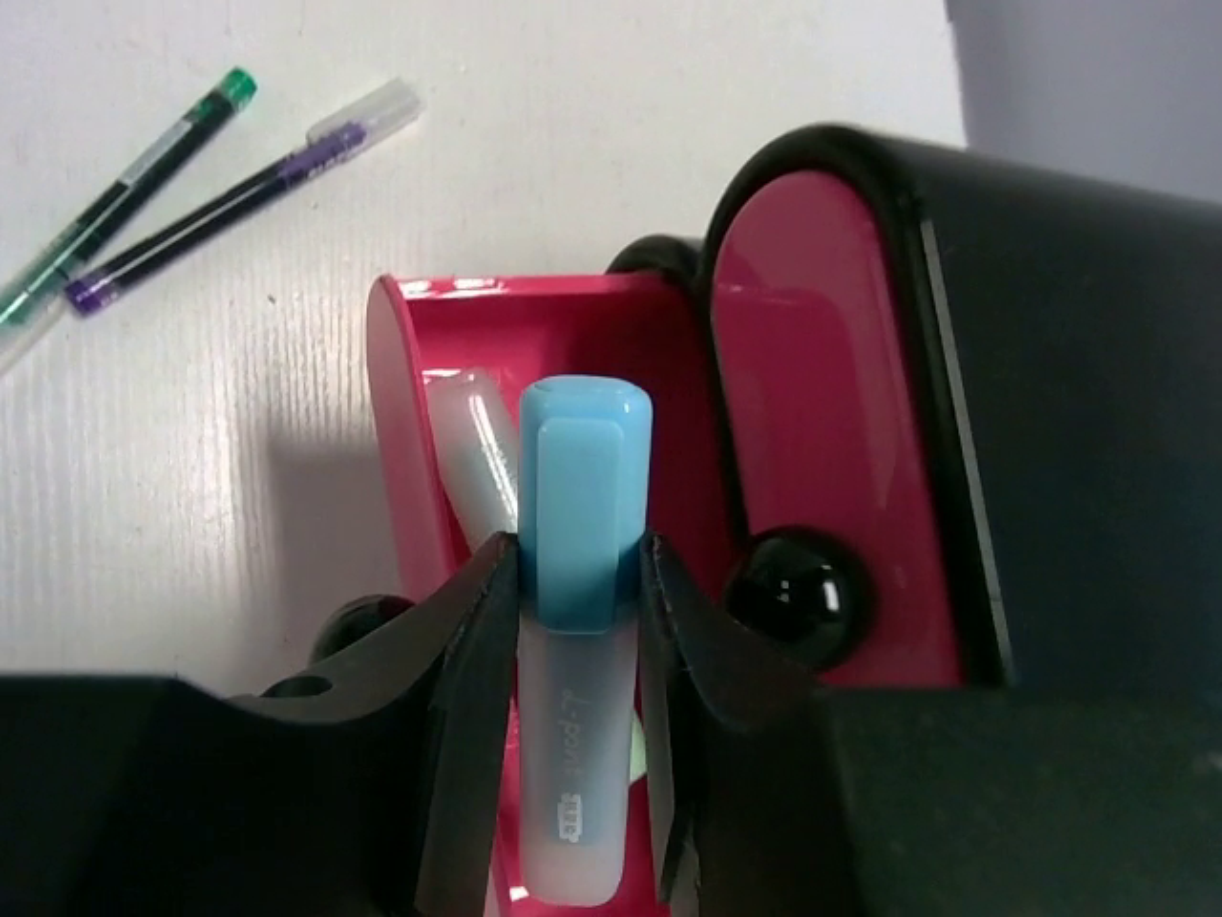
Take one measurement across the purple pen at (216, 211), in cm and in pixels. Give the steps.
Actual size ≈ 14.3 cm
Edge pixels: (69, 300), (413, 93)
Size in the image = sqrt((413 - 69)^2 + (300 - 93)^2) = 401 px
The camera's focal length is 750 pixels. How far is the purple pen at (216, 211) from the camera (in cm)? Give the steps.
Depth = focal length * actual size / size in the image = 750 * 14.3 / 401 = 26.7 cm
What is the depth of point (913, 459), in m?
0.140
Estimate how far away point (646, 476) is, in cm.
13.4
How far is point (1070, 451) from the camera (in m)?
0.152
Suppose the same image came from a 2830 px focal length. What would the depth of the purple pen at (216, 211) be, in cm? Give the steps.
Depth = focal length * actual size / size in the image = 2830 * 14.3 / 401 = 100.9 cm
